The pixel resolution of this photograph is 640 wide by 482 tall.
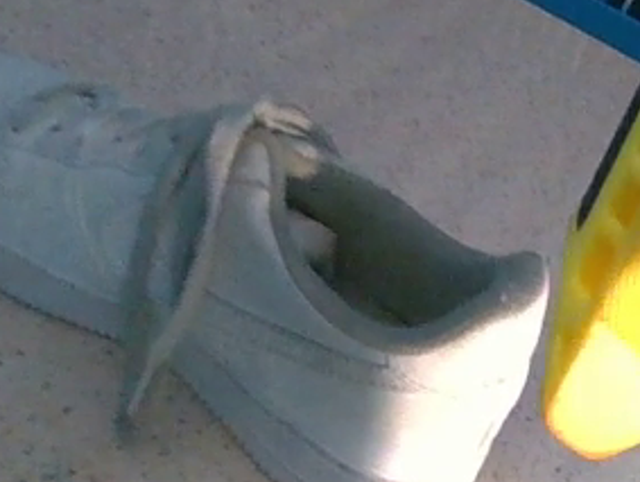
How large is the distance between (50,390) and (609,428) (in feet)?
0.797

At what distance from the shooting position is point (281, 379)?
28.6cm

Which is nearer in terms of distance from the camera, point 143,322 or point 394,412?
point 394,412

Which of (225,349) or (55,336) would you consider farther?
(55,336)

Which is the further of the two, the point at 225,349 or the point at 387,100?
the point at 387,100

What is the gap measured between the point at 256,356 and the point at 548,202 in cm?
24.7

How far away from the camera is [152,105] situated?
46.7cm

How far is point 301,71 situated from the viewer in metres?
0.518

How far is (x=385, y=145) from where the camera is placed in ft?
1.588

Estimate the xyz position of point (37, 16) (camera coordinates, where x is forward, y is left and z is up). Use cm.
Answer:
(49.9, 15.2, 12.0)

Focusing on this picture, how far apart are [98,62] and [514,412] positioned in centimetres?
28.4

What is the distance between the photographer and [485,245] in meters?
0.443

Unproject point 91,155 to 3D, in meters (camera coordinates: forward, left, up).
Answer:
(0.316, 0.078, 0.029)

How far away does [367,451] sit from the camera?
28.2 cm

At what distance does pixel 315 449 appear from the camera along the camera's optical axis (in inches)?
11.56

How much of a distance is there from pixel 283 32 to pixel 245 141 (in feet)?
0.919

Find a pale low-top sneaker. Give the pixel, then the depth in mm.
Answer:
(220, 281), 283 mm

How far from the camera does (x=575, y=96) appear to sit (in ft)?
1.856
